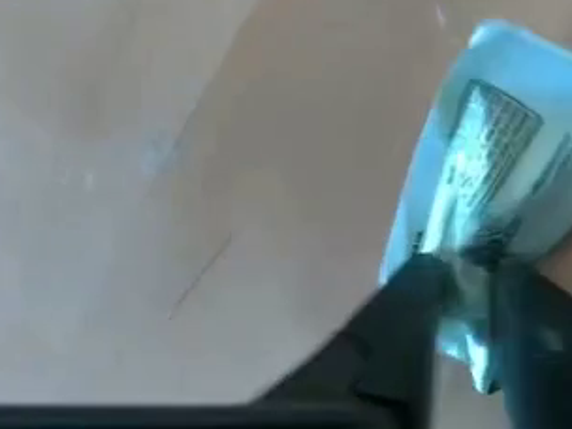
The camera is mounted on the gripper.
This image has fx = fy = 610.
Of the surface at (36, 275) and the packet at (516, 160), the more distant from the viewpoint is the surface at (36, 275).
Of the surface at (414, 206) and the surface at (87, 390), the more distant from the viewpoint is the surface at (87, 390).
Relative to the camera, the surface at (379, 57) sits at a depth of 96 millimeters.
